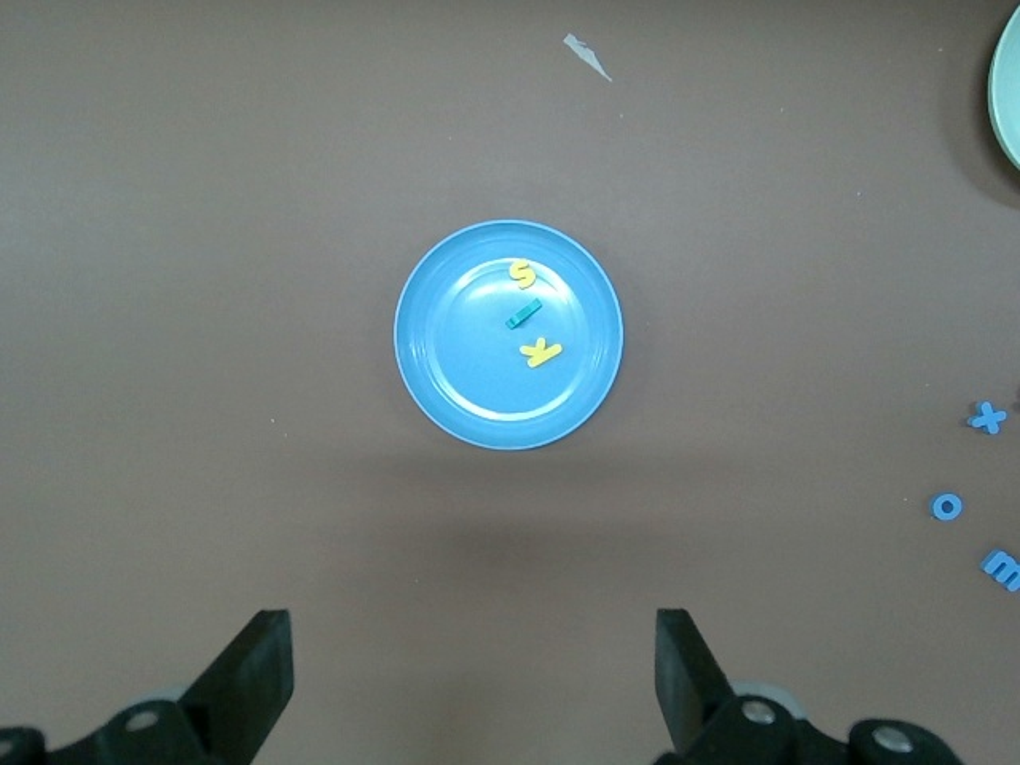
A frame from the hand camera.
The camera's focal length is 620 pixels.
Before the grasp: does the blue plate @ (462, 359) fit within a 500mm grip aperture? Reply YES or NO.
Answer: YES
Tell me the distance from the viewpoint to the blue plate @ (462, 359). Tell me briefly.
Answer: From the lens, the blue plate @ (462, 359) is about 552mm away.
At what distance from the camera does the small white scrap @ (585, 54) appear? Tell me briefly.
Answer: Measured from the camera, the small white scrap @ (585, 54) is 528mm away.
